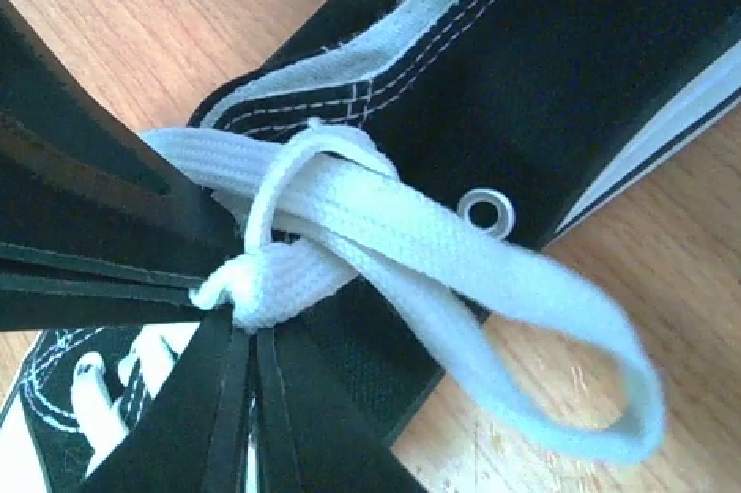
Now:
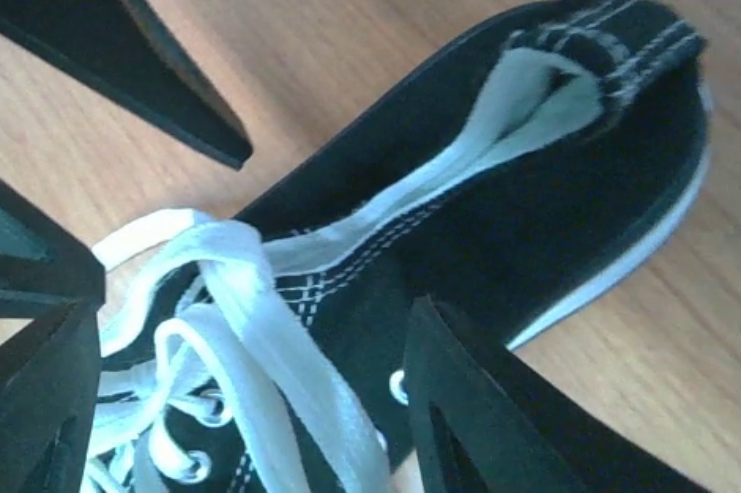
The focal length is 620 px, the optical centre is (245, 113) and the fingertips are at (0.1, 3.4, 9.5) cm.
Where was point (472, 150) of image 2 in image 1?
out of view
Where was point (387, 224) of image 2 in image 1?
[442, 17]
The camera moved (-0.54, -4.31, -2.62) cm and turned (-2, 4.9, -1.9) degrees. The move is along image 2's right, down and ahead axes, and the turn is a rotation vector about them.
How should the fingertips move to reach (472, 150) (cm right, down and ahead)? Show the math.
Same point in image 1: out of view, so can't triangulate
Estimated depth ≈ 11.9 cm
Right of the camera = (x − centre x) × depth / focal length = (472 − 245) × 11.9 / 620 = 4.4 cm
Down from the camera = (y − centre y) × depth / focal length = (150 − 113) × 11.9 / 620 = 0.7 cm
From the fingertips = (right, down, depth) − fingertips = (4.4, 0.7, 11.9) − (0.1, 3.4, 9.5) = (4.3, -2.7, 2.4) cm
Is that point where the fingertips would close? no
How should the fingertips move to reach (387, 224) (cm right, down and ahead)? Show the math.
Same point in image 1: (442, 17)
Lens distortion: small
Without the rotation = (442, 17) rotated by (2, -4.9, 1.9) degrees = (389, 3)
Shift in y = 3 − 224 = -221 px
Pixels from centre = 3 − 113 = -110 px
Depth = (focal length × move down − pixels from centre × move ahead) / shift = (620 × (-4.31) − (-110) × (-2.62)) / (-221) = (-2672.2 − 288.2) / (-221) = -2960.4 / (-221) = 13.4 cm
Right of the camera = (x − centre x) × depth / focal length = (387 − 245) × 13.4 / 620 = 3.1 cm
Down from the camera = (y − centre y) × depth / focal length = (224 − 113) × 13.4 / 620 = 2.4 cm
From the fingertips = (right, down, depth) − fingertips = (3.1, 2.4, 13.4) − (0.1, 3.4, 9.5) = (3.0, -1.0, 3.9) cm
Is that point where the fingertips would close? no
